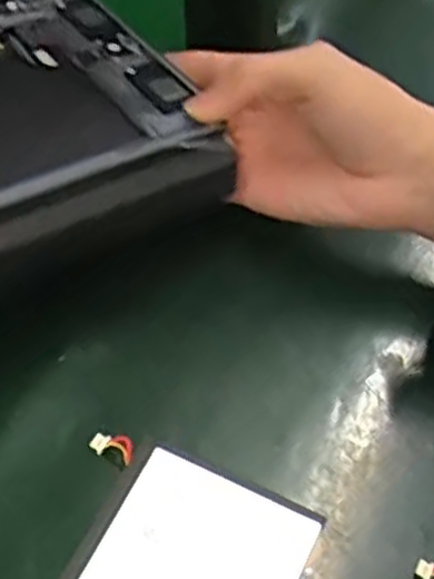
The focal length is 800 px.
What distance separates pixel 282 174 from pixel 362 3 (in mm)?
251

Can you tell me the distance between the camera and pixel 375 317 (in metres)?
0.409

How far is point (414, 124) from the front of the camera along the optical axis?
0.361m

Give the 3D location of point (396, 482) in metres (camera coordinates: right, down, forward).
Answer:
(0.082, 0.088, 0.357)

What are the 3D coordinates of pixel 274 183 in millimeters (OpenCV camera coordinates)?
(29, -51, 397)

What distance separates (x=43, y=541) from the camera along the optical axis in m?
0.343

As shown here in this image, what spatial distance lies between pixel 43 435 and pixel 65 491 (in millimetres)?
29

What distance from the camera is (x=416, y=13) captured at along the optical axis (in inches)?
22.84

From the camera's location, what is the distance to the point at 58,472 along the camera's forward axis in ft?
1.184

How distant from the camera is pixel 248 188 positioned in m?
0.406

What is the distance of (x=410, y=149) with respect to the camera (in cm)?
36.1

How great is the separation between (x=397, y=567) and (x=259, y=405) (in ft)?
0.319

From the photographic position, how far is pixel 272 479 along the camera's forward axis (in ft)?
1.185

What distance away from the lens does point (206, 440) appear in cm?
37.1

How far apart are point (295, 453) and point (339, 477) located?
0.023 meters

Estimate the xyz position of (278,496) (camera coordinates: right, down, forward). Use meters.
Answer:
(0.028, 0.094, 0.356)
